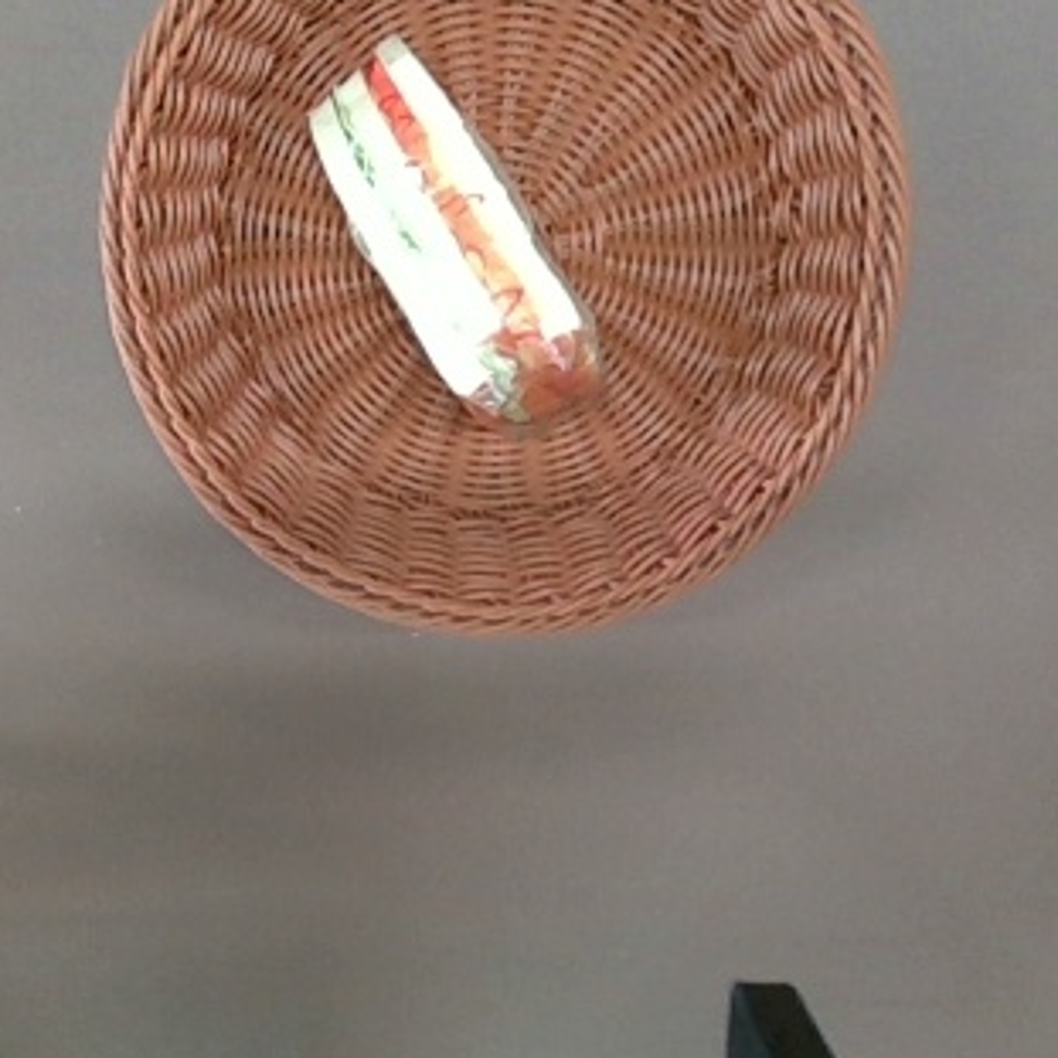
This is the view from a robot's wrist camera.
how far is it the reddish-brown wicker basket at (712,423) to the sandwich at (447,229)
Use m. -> Around 0.153 m
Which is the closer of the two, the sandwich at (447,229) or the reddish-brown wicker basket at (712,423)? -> The sandwich
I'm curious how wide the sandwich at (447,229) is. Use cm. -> Around 5.2 cm
